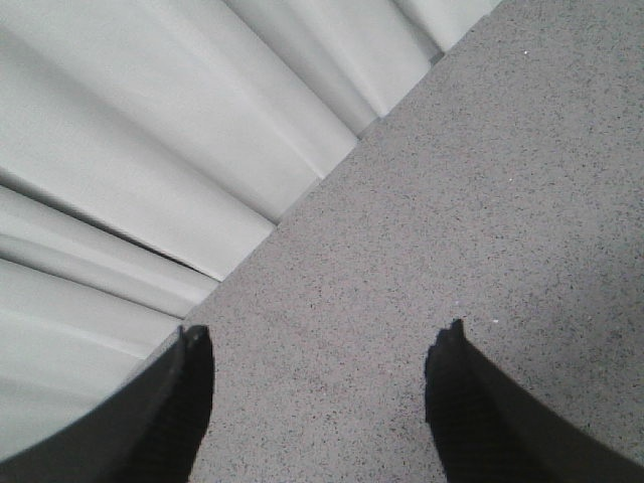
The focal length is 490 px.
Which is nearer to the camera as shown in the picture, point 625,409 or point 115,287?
point 625,409

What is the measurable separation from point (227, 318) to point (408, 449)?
281 mm

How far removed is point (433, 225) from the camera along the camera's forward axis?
1.750 feet

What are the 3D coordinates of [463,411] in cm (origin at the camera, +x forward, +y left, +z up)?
(9.2, -2.6, -3.5)

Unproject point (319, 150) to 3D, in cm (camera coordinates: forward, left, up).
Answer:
(62.0, 0.4, 8.9)

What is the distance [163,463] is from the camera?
81mm

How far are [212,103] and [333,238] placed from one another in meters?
0.208

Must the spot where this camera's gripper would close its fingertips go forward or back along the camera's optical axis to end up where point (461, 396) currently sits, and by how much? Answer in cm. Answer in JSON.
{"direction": "back", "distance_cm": 2.4}

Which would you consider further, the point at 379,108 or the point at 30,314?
the point at 379,108

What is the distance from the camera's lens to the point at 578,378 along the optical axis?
40.0 centimetres

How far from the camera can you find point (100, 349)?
631 millimetres

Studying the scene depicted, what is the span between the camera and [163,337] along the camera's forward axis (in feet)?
2.197

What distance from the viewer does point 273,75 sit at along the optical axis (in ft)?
1.733

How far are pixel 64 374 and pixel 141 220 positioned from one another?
24.6 cm

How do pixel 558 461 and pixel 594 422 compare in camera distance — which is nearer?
pixel 558 461

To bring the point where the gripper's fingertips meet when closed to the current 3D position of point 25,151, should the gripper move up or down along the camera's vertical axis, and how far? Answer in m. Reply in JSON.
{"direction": "up", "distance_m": 0.096}

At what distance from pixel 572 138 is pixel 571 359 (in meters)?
0.219

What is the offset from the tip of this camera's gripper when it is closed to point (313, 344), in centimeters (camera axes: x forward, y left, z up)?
(42.8, 1.0, -10.2)

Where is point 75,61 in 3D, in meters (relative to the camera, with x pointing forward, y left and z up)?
(0.470, 0.232, 0.150)

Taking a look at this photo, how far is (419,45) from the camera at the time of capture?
62.8cm

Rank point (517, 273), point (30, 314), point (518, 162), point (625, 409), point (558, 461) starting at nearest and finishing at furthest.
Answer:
1. point (558, 461)
2. point (625, 409)
3. point (517, 273)
4. point (518, 162)
5. point (30, 314)

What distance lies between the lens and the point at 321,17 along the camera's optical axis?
519 millimetres

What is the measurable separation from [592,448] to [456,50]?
628 mm

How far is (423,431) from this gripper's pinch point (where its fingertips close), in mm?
372

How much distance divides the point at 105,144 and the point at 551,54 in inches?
19.01

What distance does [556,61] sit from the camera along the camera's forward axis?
54.6 centimetres

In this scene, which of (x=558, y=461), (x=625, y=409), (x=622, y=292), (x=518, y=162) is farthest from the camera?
(x=518, y=162)
